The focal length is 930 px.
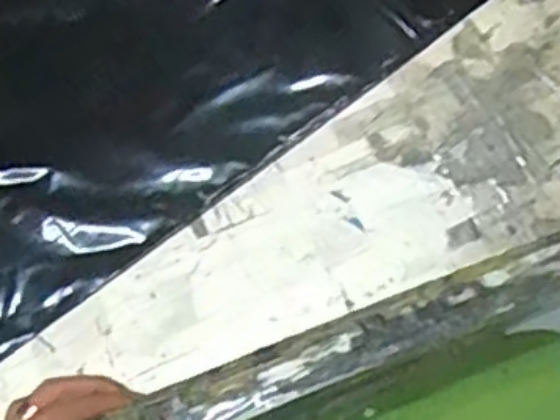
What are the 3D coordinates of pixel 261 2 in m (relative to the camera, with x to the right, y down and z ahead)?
(-0.013, -0.143, 0.633)

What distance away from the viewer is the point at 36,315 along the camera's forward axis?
538 mm

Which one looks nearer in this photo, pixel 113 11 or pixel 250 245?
pixel 250 245

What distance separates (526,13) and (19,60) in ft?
1.12

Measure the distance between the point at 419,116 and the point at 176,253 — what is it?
0.18 meters

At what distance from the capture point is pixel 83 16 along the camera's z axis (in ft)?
2.07

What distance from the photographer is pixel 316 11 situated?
24.67 inches

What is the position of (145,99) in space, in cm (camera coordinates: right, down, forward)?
(-8.8, -7.2, 59.9)

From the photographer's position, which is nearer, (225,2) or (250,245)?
(250,245)

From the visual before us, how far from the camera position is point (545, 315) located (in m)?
0.50

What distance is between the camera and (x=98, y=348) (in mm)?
529

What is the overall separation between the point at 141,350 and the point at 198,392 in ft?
0.34

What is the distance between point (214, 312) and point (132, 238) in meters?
0.07

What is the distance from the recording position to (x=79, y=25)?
24.71 inches

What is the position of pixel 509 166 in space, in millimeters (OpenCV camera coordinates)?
(140, -27, 570)

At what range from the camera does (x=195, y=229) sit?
560 mm

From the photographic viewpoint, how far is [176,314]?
0.54 metres

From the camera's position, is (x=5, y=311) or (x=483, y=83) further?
(x=483, y=83)

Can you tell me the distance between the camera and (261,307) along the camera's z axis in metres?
0.54

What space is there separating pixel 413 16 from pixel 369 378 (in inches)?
10.42

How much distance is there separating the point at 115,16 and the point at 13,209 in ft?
0.51
